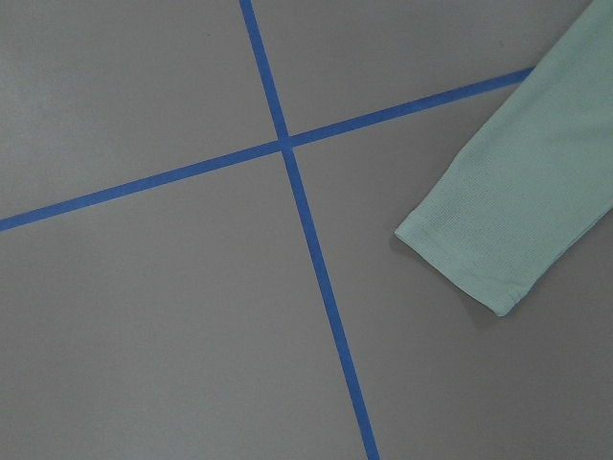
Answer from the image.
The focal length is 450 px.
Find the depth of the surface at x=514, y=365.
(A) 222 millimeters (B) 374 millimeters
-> (B)
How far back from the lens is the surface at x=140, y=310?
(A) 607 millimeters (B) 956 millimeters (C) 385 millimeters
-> (C)
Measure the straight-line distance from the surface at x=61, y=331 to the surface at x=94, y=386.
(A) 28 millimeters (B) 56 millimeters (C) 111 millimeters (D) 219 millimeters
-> (B)
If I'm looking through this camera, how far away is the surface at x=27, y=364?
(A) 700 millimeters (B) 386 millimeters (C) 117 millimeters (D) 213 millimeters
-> (B)
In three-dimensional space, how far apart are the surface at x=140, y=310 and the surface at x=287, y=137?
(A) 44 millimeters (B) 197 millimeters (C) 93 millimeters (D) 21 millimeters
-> (B)
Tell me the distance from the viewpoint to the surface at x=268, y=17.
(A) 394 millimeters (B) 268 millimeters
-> (A)
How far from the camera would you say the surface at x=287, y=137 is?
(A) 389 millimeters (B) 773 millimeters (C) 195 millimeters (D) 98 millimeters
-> (A)
